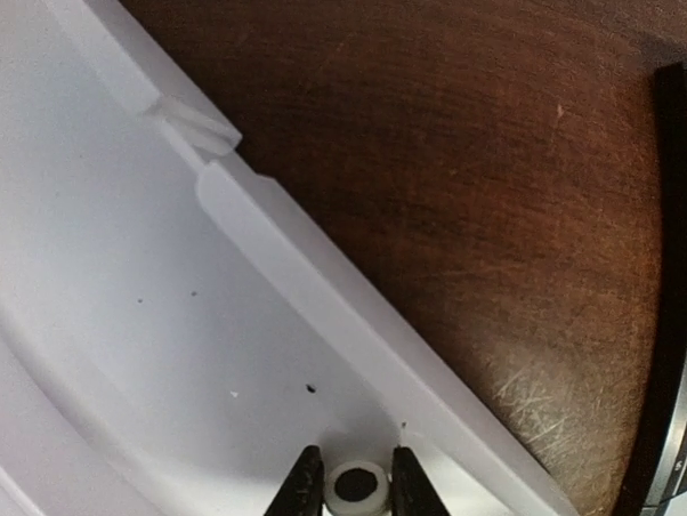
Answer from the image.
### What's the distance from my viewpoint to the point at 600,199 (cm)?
8.6 cm

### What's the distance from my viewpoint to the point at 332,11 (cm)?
8.1 cm

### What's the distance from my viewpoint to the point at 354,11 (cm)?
8.1 cm

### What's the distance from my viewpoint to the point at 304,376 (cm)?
9.0 cm

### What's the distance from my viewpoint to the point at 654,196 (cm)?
8.5 cm

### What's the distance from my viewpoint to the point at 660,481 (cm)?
8.2 cm

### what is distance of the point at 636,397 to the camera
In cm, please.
9.4 cm

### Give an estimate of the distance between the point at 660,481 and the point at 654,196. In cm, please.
9.4 cm

